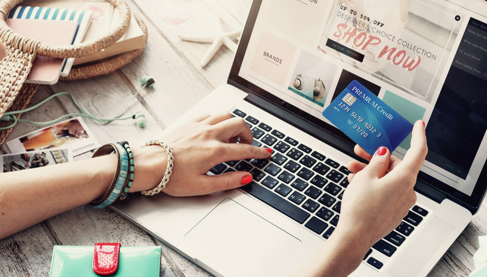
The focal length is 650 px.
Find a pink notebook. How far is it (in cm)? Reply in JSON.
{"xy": [48, 37], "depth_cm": 92.3}
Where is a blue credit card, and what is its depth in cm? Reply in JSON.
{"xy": [367, 119], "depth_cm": 78.7}
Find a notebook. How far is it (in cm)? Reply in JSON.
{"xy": [57, 16], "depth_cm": 95.7}
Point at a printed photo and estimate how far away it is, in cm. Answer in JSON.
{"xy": [57, 138], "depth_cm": 87.4}
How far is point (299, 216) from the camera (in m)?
0.782
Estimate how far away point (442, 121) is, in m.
0.792
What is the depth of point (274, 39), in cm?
88.0
